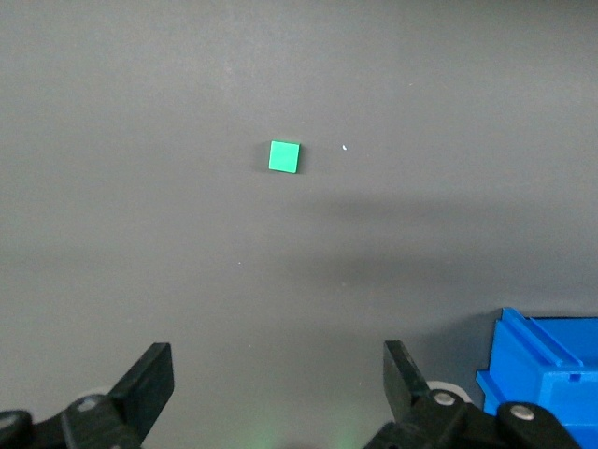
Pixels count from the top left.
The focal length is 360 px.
**What does the green cube measure across?**
38mm

**What depth does the camera see the green cube at?**
470mm

